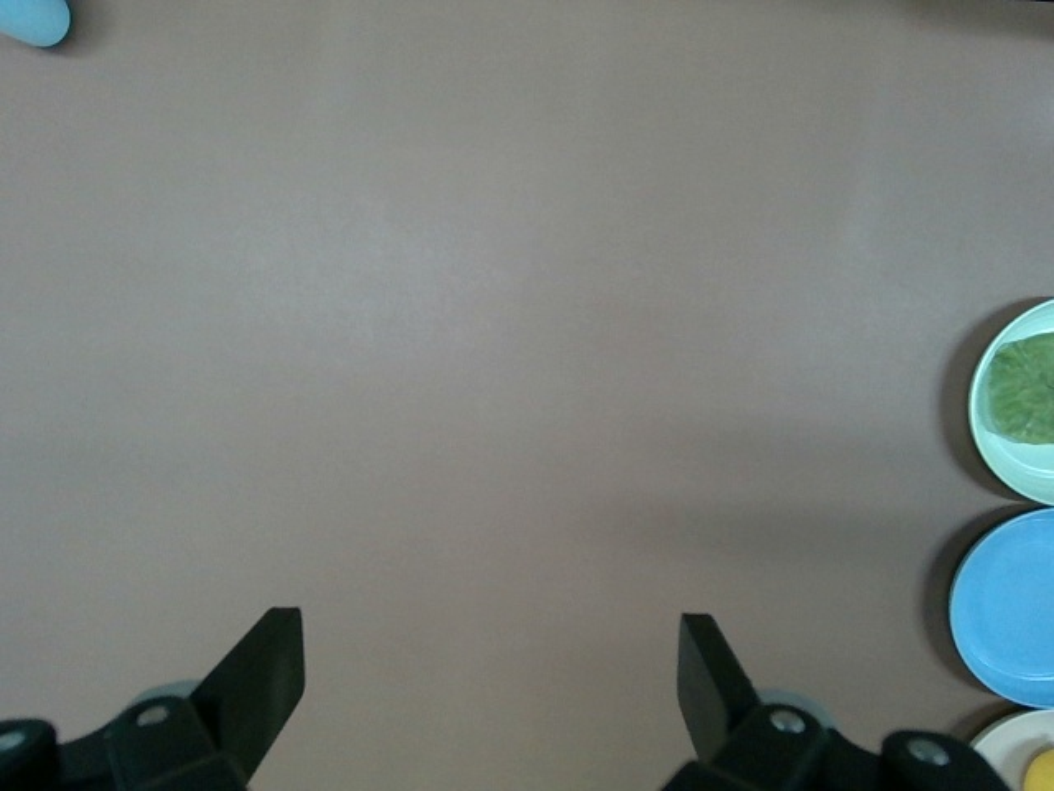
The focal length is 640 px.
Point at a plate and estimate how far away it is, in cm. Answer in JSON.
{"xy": [1000, 608], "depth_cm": 61.9}
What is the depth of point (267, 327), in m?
0.64
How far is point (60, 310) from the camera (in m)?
0.65
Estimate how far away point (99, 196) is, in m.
0.64
